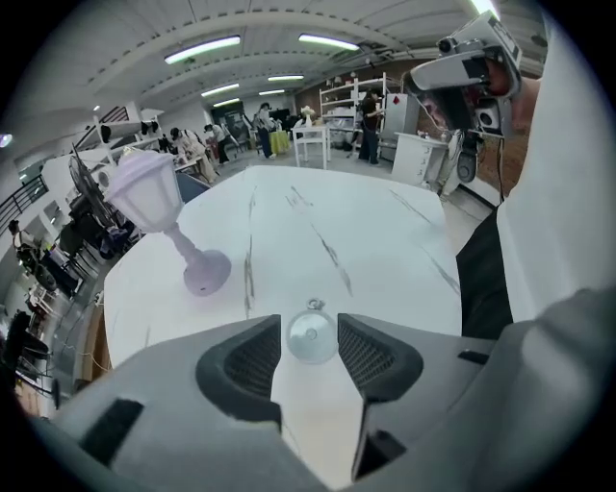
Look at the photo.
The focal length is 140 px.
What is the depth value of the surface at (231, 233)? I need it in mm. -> 262mm
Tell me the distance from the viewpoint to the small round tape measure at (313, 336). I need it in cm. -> 13.3cm
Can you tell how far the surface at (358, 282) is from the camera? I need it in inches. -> 6.7in
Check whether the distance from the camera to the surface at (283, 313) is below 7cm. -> nope
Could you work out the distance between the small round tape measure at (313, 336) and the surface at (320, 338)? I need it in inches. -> 0.3in
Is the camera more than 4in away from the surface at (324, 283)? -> yep
